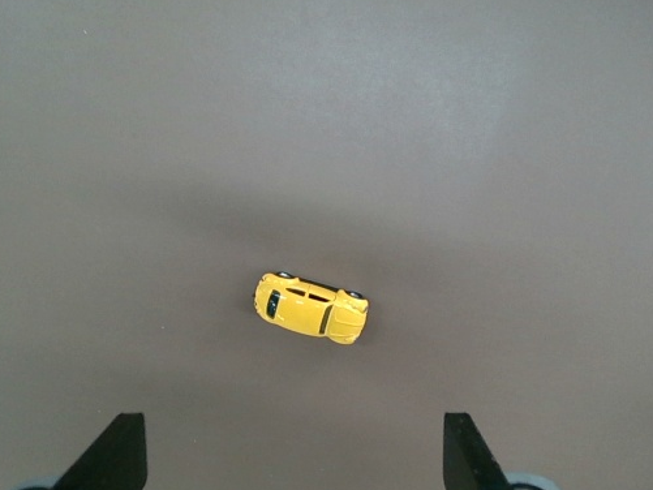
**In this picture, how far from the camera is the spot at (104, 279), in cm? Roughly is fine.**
49

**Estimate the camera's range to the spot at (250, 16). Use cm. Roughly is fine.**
44

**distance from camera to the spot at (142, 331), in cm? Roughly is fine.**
50

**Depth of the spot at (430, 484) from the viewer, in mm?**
522

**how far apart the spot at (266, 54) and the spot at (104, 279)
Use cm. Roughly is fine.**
27

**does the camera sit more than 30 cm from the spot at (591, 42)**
yes

